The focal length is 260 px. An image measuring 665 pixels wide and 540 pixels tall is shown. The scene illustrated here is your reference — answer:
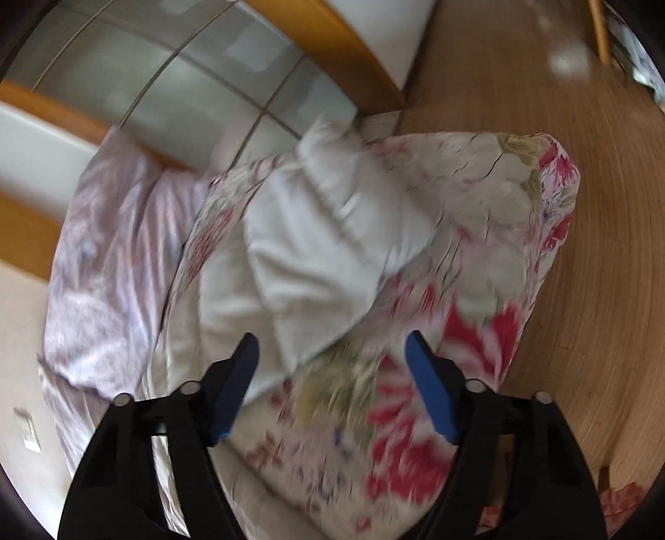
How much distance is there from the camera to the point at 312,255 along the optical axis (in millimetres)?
170

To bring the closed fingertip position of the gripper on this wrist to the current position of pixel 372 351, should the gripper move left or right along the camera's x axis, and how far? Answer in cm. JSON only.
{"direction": "right", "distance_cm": 2.4}

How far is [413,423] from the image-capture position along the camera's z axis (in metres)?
0.12

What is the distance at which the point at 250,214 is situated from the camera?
0.22 metres

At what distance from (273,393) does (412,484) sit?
0.422 feet

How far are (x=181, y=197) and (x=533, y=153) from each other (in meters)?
0.50

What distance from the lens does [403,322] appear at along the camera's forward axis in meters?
0.14

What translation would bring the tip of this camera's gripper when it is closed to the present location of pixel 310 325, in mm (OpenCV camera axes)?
(-15, -1, 36)

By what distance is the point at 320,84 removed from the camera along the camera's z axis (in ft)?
3.60

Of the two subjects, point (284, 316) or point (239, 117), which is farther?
point (239, 117)

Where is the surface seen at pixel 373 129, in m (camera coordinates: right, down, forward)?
(0.233, -0.790, 1.273)

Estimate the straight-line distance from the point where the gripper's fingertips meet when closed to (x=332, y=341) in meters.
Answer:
0.03

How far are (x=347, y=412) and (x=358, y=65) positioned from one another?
1.34m

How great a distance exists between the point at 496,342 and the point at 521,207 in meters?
0.08

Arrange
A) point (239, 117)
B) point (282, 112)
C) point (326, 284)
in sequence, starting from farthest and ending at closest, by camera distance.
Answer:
point (282, 112) > point (239, 117) > point (326, 284)

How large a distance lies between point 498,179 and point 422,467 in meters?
0.18

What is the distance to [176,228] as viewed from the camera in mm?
403

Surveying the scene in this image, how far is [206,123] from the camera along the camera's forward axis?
803 mm

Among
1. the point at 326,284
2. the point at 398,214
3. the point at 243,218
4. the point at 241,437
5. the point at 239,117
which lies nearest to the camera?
the point at 398,214

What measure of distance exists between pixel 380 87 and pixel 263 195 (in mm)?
1283

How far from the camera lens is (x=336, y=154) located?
0.515 ft

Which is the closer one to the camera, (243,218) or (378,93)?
(243,218)

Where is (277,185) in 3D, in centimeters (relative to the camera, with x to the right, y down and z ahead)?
(-4.2, -6.7, 19.1)

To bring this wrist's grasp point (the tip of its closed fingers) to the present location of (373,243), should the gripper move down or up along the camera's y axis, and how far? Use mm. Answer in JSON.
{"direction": "up", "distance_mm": 52}

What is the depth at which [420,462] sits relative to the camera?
10.8 cm

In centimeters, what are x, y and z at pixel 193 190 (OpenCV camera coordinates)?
(-25.7, -14.8, 41.0)
